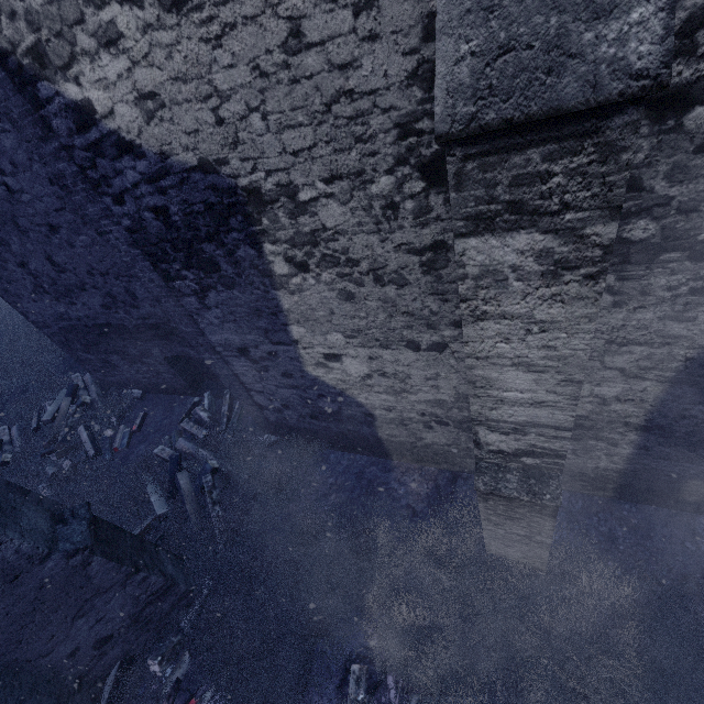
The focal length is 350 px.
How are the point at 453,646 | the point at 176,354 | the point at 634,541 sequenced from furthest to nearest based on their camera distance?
the point at 176,354 → the point at 634,541 → the point at 453,646

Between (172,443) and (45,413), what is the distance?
15.7 ft

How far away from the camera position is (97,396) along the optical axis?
9.19 meters

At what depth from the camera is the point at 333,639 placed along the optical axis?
13.2ft

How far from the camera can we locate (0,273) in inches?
275

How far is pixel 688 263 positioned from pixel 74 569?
589 cm

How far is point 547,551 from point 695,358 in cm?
217

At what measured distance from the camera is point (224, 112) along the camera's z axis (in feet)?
8.44

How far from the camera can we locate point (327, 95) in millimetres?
2270

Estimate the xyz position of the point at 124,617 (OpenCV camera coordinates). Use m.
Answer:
(-2.72, 3.18, 4.21)

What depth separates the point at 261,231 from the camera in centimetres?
325

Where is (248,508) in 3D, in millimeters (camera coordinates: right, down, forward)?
(-1734, 2614, 5871)

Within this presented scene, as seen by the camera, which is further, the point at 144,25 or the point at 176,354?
the point at 176,354

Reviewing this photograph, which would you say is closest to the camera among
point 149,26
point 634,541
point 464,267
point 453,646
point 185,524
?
point 464,267

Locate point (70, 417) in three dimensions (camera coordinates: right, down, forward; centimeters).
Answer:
(-677, 158, 848)

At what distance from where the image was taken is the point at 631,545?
13.3 feet

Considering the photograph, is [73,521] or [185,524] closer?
[73,521]

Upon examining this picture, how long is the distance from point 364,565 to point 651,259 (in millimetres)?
4307

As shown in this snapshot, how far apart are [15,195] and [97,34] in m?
4.01

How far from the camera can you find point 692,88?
1.72 meters

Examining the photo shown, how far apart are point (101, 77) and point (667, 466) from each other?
20.5 ft

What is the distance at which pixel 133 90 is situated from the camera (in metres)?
2.68

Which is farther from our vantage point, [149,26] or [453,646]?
[453,646]
